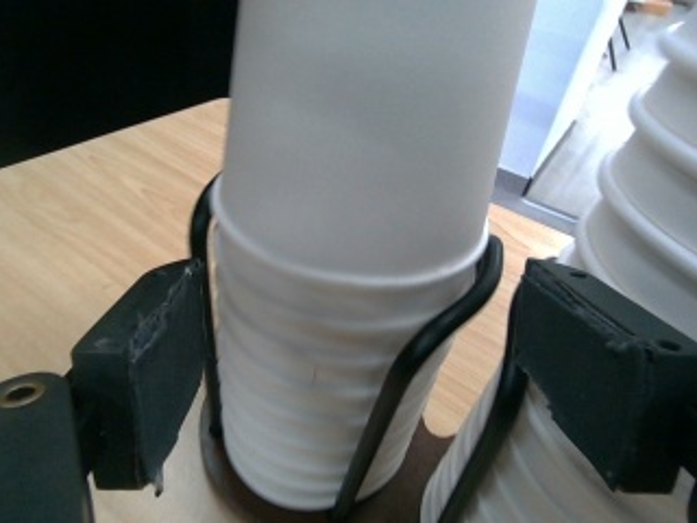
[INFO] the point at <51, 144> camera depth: 41 in
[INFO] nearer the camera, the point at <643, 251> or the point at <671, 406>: the point at <671, 406>
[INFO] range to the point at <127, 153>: 16 in
